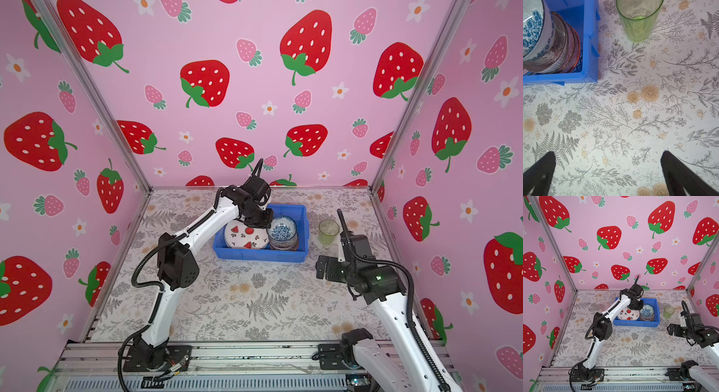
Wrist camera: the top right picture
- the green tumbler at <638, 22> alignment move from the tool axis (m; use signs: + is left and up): -0.06, 0.11
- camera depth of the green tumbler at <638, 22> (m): 0.19
